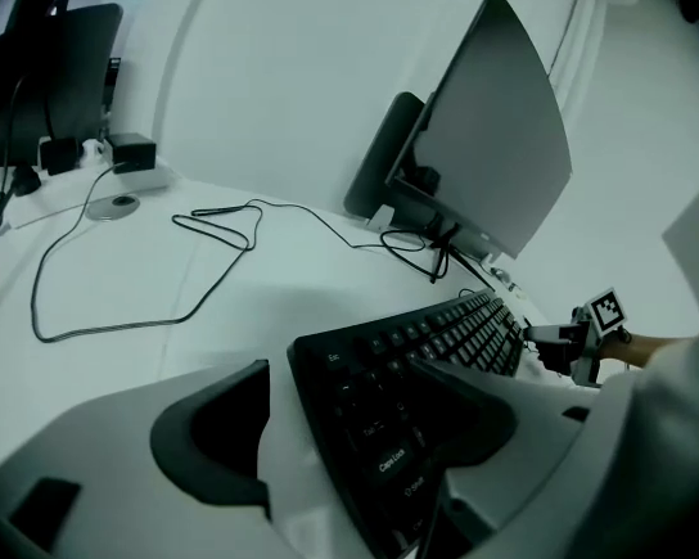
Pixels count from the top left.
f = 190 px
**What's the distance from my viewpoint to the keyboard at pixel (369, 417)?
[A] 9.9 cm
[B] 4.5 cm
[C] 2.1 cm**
[A]

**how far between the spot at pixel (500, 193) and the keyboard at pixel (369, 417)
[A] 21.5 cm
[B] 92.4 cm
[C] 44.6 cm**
[C]

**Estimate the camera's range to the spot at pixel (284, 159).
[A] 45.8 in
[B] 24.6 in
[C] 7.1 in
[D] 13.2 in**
[D]

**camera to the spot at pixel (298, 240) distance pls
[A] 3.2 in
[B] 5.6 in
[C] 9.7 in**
[C]

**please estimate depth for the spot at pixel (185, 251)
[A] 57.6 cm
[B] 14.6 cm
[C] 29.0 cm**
[B]

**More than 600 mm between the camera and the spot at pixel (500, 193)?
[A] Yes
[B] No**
[B]

